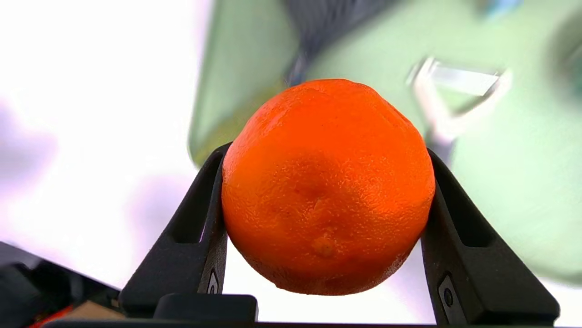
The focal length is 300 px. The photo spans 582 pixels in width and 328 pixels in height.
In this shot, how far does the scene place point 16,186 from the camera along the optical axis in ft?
1.168

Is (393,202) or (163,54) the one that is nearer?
(393,202)

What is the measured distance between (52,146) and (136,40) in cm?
16.2

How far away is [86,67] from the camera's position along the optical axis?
1.075 ft

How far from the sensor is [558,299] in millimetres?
249

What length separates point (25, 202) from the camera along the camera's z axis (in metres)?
0.355

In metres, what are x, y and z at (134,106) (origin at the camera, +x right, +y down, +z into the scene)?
(-0.171, -0.066, 0.318)

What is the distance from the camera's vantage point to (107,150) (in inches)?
12.92

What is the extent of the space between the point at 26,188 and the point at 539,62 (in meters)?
0.544

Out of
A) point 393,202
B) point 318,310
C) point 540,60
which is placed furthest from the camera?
point 318,310

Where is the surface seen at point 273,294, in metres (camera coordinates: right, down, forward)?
(-0.020, 0.129, 0.301)

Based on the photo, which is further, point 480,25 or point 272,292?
point 272,292

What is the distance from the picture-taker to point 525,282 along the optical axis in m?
0.074

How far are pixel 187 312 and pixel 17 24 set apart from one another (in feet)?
1.492

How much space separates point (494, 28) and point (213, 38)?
248 millimetres

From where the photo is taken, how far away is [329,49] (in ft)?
0.879

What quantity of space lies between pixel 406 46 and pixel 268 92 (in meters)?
0.129

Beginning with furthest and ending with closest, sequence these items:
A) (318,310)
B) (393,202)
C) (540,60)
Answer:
(318,310) → (540,60) → (393,202)

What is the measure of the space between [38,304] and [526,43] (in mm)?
562

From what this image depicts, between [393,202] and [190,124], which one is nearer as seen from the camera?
[393,202]

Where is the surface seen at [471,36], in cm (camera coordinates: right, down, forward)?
(14.8, -10.9, 24.4)

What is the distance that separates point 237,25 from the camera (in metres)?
0.284

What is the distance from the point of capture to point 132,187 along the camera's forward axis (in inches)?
12.78
